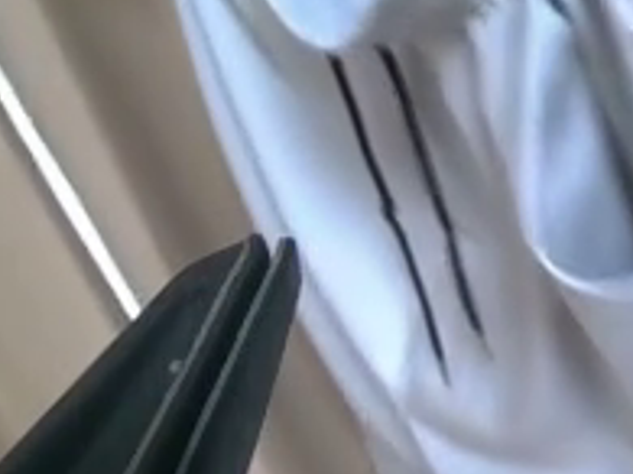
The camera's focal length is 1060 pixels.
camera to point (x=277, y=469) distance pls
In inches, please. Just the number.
36.1
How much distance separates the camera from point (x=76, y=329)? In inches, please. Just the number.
32.8
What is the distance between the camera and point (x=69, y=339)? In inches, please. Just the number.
32.9
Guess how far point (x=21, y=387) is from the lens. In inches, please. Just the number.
33.5
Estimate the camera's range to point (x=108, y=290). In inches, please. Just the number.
32.2
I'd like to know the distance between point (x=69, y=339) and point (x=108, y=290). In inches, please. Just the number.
2.0
